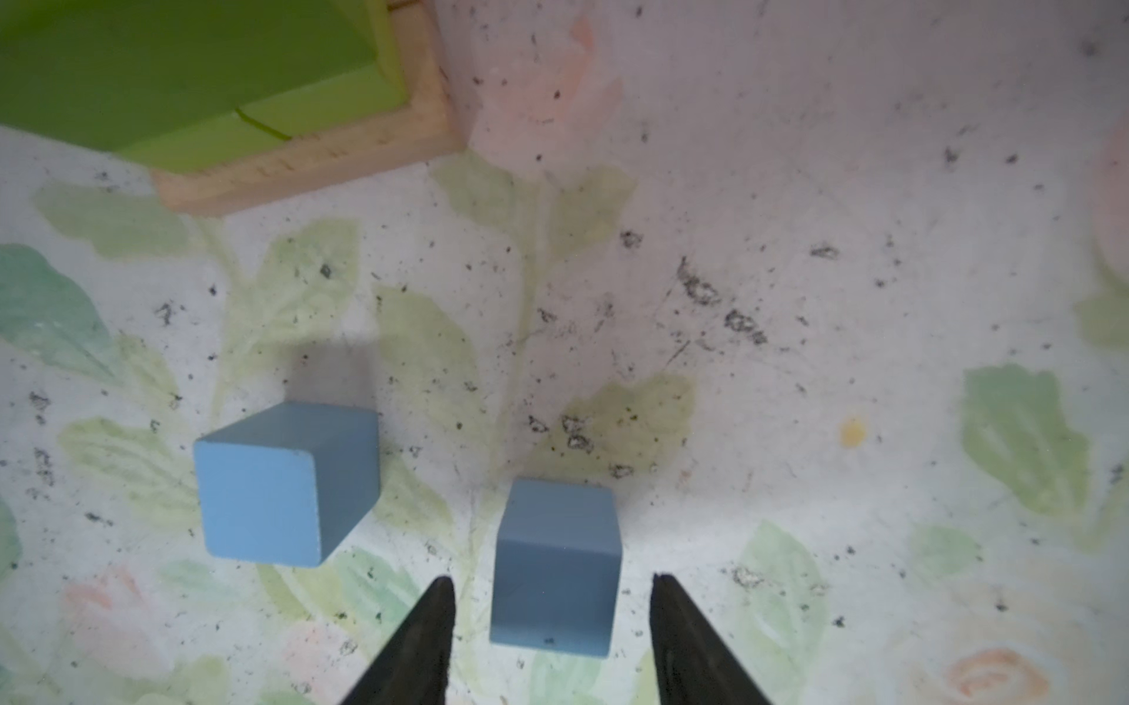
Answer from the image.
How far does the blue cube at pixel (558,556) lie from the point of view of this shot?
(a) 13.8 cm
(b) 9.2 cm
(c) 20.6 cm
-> b
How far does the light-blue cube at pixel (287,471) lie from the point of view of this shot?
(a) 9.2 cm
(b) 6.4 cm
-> a
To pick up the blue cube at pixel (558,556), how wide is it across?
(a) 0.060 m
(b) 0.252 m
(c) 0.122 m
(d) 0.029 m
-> d
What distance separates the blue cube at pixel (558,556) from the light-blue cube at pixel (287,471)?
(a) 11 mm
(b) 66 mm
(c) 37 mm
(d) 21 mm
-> b
